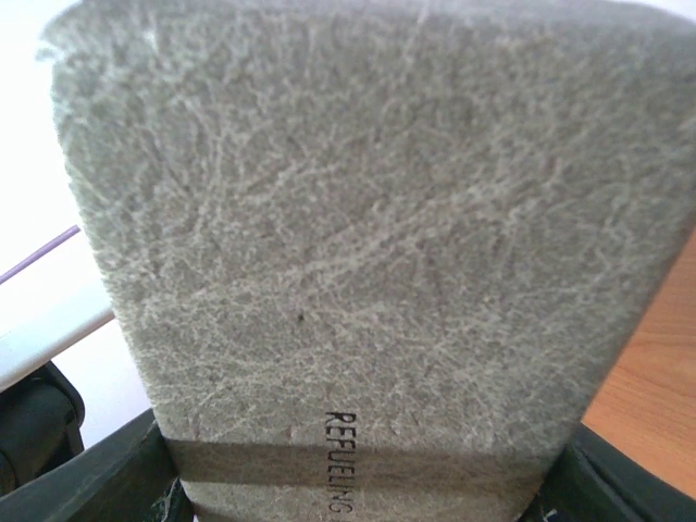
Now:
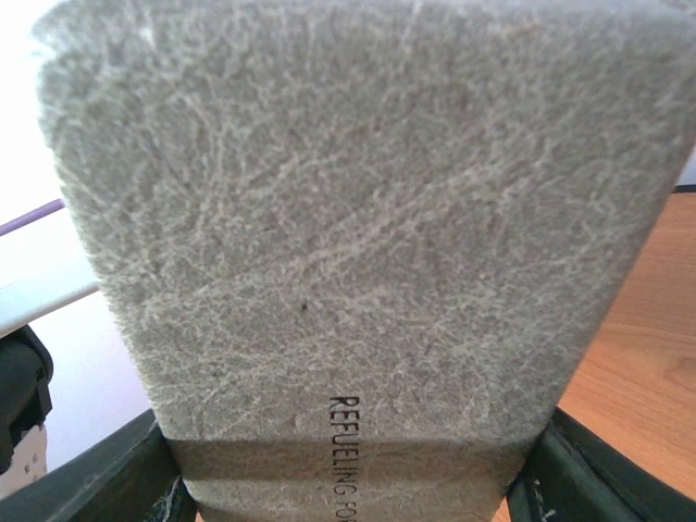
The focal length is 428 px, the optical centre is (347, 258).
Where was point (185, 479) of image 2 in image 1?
on the gripper
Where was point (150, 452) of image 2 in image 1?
on the gripper
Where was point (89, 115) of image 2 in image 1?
moved
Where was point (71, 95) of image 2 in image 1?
moved
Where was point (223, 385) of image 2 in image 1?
moved
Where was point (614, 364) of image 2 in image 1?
[671, 366]
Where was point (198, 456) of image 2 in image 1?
on the gripper
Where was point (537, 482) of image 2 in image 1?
on the gripper
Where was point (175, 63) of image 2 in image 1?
moved
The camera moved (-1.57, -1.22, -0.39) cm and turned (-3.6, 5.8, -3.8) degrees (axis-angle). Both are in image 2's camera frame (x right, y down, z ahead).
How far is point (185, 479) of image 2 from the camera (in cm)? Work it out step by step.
In image 1: it moves with the camera, so can't triangulate
Estimated depth ≈ 6.7 cm
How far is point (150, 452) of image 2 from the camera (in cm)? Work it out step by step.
In image 1: it moves with the camera, so can't triangulate
Estimated depth ≈ 6.4 cm
